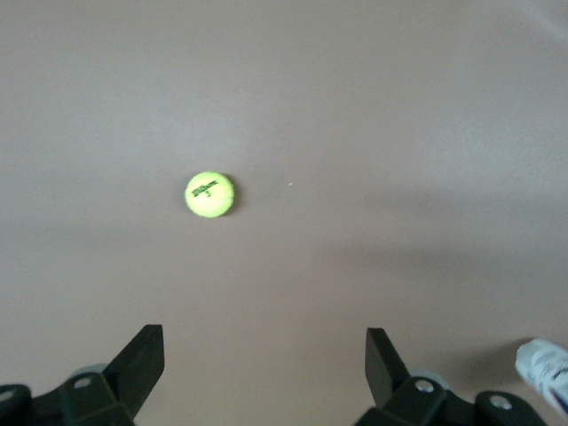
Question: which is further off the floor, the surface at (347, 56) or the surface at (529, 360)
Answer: surface at (529, 360)

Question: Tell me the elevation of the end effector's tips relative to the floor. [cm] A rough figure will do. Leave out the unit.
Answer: 39

